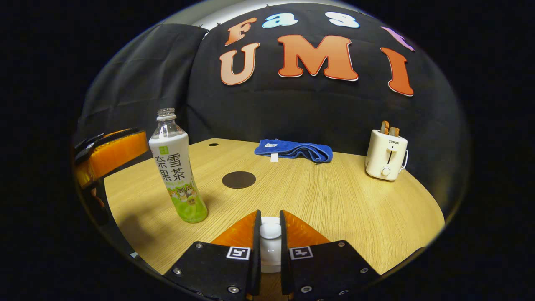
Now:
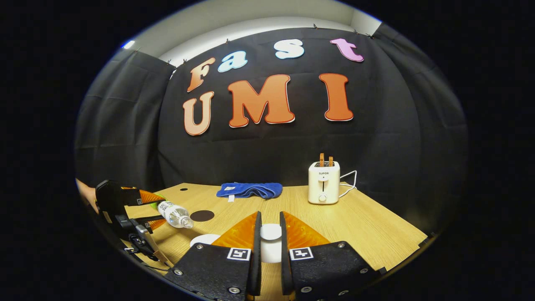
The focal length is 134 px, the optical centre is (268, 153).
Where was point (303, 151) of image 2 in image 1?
[361, 115]
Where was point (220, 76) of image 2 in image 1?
[266, 31]
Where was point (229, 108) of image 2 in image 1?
[279, 58]
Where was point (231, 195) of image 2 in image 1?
[274, 154]
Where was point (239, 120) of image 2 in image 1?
[291, 70]
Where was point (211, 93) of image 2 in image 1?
[256, 44]
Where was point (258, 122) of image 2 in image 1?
[315, 74]
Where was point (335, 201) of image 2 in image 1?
[394, 178]
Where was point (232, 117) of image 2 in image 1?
[282, 66]
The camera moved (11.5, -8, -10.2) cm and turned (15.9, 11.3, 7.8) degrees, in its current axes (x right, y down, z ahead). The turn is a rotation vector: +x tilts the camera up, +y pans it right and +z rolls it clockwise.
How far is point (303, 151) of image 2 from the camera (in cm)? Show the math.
Match in image 1: (361, 115)
Lens distortion: too large to triangulate
Estimated depth ~ 67.4 cm
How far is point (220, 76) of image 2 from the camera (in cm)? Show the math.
Match in image 1: (266, 31)
Lens distortion: too large to triangulate
Estimated depth ~ 78.2 cm
